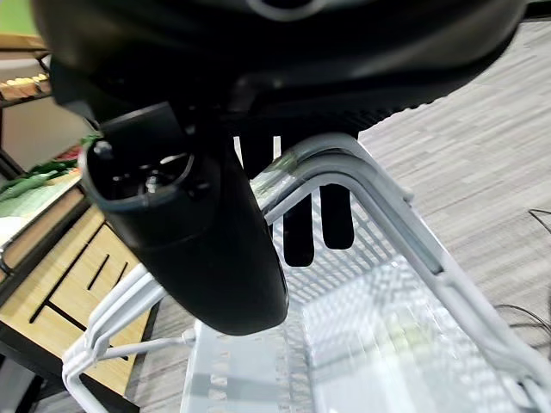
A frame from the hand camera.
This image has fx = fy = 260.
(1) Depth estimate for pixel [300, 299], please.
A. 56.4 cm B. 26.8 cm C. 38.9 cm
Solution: C. 38.9 cm
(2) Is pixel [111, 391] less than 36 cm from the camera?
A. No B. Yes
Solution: A. No
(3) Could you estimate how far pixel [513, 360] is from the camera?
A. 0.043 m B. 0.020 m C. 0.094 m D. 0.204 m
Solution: C. 0.094 m
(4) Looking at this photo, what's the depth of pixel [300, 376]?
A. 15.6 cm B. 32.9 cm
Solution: B. 32.9 cm
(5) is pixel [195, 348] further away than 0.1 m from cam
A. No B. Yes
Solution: B. Yes
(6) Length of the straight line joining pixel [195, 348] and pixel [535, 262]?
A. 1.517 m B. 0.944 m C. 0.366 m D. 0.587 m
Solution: B. 0.944 m
